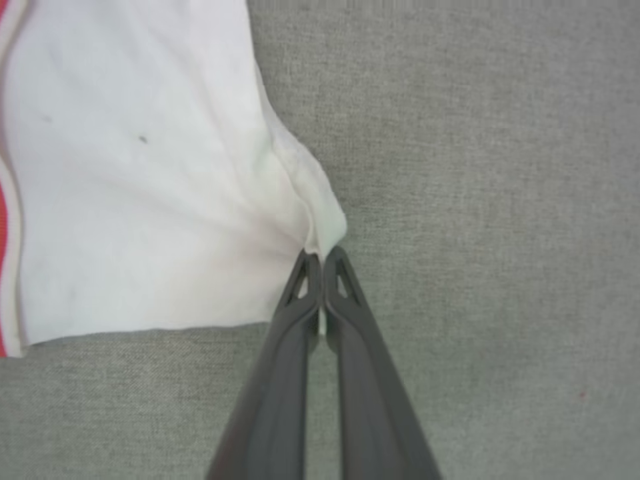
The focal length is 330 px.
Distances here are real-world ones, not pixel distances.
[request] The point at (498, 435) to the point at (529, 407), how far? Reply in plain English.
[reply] It's about 18 mm.
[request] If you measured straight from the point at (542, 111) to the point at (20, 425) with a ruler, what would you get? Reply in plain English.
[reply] That's roughly 236 mm.
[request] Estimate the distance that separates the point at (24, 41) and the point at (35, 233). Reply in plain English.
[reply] approx 65 mm
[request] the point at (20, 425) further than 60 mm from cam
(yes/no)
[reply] yes
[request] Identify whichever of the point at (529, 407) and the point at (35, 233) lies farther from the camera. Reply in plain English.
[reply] It would be the point at (529, 407).
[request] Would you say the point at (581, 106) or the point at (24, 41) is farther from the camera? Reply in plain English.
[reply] The point at (581, 106) is more distant.
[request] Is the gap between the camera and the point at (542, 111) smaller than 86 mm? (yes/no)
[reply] no
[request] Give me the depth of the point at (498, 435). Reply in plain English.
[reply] It's about 141 mm away.
